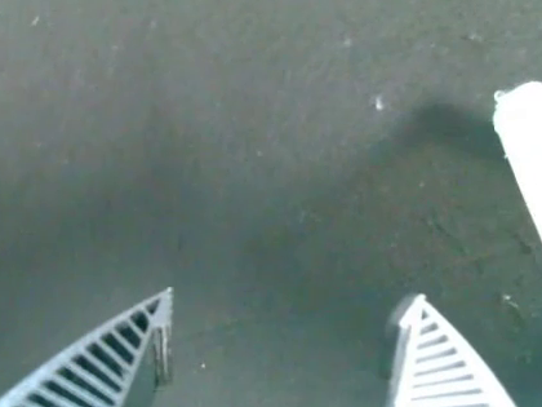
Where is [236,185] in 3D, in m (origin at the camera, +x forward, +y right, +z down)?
(0.319, -0.019, -0.010)

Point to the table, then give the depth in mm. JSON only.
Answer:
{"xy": [201, 109], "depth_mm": 337}

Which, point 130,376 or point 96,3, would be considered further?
point 96,3

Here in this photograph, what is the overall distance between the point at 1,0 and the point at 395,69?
11.19 inches

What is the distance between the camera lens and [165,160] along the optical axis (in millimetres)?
337

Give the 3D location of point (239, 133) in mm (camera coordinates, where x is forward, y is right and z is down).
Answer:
(326, -18, -39)

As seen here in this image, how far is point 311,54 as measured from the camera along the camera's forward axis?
32.3 centimetres

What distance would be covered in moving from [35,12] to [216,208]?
20.2cm

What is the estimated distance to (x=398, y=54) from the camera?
30.8 centimetres

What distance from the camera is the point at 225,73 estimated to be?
338 mm

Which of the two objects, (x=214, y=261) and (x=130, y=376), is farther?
(x=214, y=261)

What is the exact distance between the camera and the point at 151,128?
0.346 meters

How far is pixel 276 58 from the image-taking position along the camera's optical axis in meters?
0.329

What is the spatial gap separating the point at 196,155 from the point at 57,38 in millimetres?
140

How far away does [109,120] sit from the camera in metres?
0.357

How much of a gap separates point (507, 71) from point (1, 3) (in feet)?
1.098

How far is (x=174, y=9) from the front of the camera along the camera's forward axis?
35.9 centimetres
